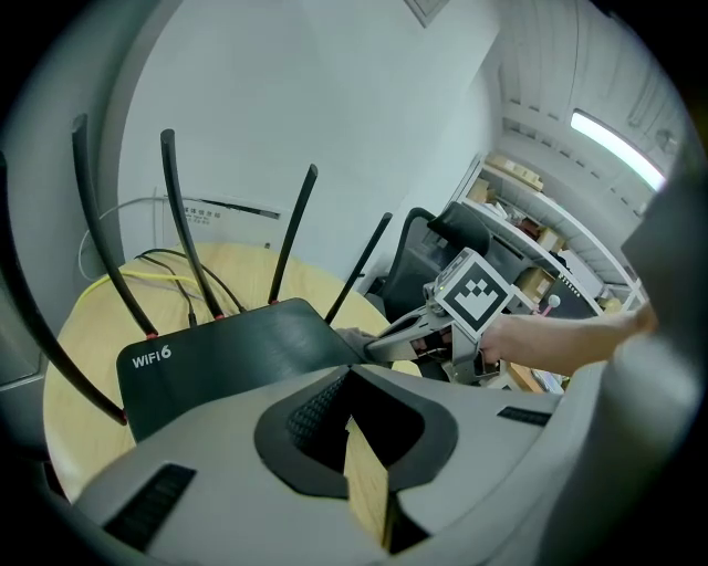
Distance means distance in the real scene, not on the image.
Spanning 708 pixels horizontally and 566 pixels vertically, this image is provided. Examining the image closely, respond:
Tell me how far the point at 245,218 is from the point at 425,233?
0.725 metres

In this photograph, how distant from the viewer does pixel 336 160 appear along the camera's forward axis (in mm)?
429

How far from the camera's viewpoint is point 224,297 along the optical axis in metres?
0.232

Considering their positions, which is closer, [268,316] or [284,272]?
[268,316]

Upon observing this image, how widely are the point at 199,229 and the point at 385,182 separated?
0.632 m

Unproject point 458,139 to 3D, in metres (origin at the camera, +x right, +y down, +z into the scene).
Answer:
(0.824, -1.068, 0.931)

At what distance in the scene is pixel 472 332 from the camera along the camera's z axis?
143 millimetres

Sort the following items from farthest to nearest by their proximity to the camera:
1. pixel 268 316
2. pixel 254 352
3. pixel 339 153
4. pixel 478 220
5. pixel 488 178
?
pixel 488 178, pixel 478 220, pixel 339 153, pixel 268 316, pixel 254 352

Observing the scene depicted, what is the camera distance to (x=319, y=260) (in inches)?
25.74

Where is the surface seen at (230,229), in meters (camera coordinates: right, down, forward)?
(-0.293, -0.119, 0.346)

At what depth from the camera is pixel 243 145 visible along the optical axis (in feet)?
0.880

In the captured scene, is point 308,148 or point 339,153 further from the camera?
point 339,153

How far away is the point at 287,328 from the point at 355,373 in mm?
141

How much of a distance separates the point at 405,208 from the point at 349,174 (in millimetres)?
510

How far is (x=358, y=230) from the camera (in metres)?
0.687

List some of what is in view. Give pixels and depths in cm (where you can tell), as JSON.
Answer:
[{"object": "ceiling strip light", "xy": [614, 138]}, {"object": "router", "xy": [232, 355], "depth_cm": 14.0}]

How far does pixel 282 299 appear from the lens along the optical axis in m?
0.304

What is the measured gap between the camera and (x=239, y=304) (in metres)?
0.224
